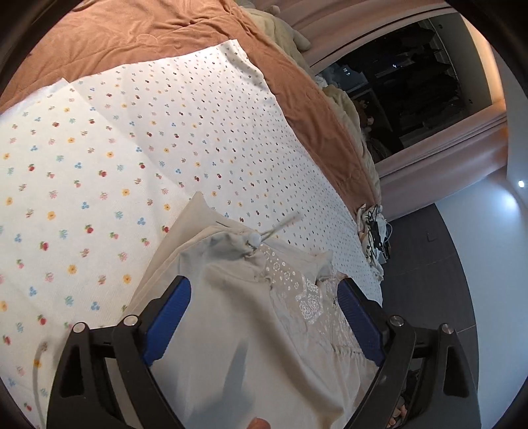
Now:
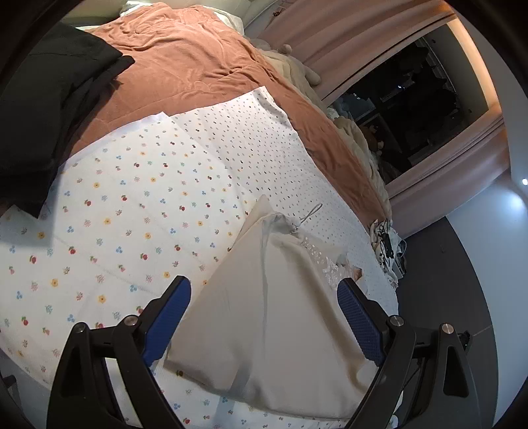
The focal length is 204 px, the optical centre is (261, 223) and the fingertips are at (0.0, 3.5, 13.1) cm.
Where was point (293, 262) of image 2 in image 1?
[244, 311]
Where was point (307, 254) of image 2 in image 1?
[268, 294]
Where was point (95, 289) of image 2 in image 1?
out of view
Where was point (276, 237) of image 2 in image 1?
[215, 270]
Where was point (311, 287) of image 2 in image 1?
[271, 345]
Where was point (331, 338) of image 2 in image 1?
[298, 397]
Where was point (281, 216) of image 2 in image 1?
[222, 237]
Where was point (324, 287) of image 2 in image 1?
[290, 338]
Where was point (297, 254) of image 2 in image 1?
[250, 300]
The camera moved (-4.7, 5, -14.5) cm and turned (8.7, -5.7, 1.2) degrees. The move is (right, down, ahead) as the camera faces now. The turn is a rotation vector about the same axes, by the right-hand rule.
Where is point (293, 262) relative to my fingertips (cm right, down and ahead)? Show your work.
Same point in image 1: (244, 311)
Lens distortion: small
With the camera's turn undone = (244, 311) rotated by (-8.7, 5.7, -1.2) degrees = (266, 350)
Shift in y = 350 - 262 = 88 px
Pixels from centre = 350 - 223 = 127 px
Depth = (focal length * move down - pixels from centre * move ahead) / shift = (204 * 5 - 127 * (-14.5)) / 88 = (1020 - (-1841.5)) / 88 = 2861.5 / 88 = 32.5 cm
Right of the camera = (x - centre x) * depth / focal length = (293 - 261) * 32.5 / 204 = 5.1 cm
Down from the camera = (y - centre y) * depth / focal length = (262 - 223) * 32.5 / 204 = 6.2 cm
From the fingertips = (right, down, depth) - fingertips = (5.1, 6.2, 32.5) - (0.0, 3.5, 13.1) = (5.1, 2.7, 19.4) cm
Would the fingertips close on that exact spot? no
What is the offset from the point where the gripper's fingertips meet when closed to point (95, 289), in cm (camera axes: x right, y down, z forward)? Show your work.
Same point in image 1: out of view, so can't triangulate
Depth by eye: about 12.1 cm
Right of the camera: about -13.8 cm
Down from the camera: about 5.5 cm
From the fingertips = (right, down, depth) - fingertips = (-13.8, 5.5, 12.1) - (0.0, 3.5, 13.1) = (-13.8, 2.0, -1.0) cm
Would the fingertips close on that exact spot? no
